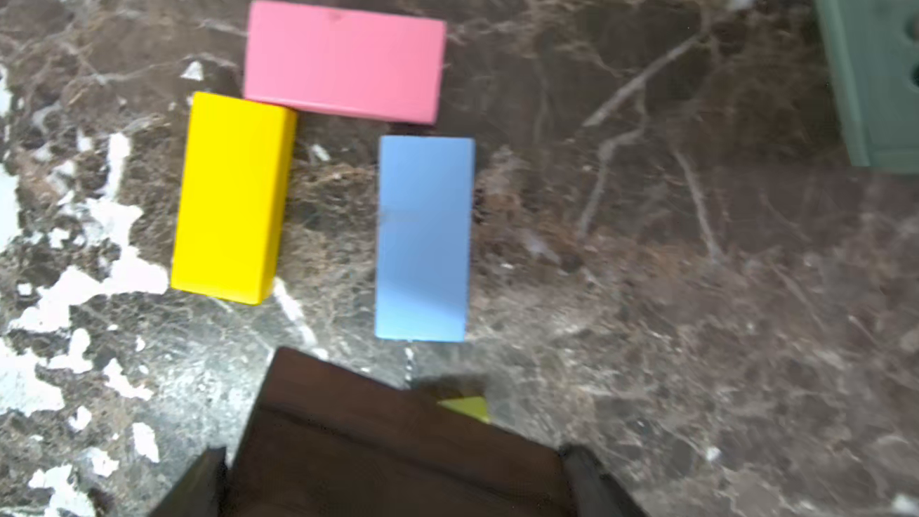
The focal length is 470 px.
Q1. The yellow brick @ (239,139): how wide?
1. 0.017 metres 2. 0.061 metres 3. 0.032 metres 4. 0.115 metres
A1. 3. 0.032 metres

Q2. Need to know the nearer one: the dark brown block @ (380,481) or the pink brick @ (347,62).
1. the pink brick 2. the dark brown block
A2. 2. the dark brown block

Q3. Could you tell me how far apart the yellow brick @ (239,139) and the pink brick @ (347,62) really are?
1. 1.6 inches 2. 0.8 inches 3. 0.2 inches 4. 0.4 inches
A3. 1. 1.6 inches

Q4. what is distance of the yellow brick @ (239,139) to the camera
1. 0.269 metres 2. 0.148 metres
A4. 2. 0.148 metres

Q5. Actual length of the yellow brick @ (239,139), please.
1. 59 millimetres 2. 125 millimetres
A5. 1. 59 millimetres

